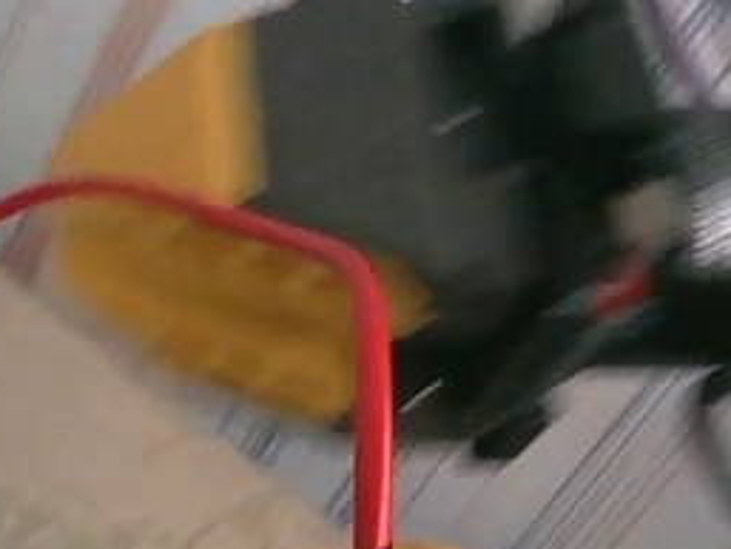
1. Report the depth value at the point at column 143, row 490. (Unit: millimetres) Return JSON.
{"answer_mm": 647}
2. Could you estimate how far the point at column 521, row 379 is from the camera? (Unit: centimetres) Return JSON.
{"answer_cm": 19.3}
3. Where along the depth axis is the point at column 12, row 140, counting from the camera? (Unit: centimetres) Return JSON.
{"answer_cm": 78.7}
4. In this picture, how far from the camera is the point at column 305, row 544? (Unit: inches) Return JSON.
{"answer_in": 27.0}
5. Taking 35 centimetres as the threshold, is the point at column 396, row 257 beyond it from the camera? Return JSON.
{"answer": false}
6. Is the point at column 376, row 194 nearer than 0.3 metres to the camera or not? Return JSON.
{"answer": true}
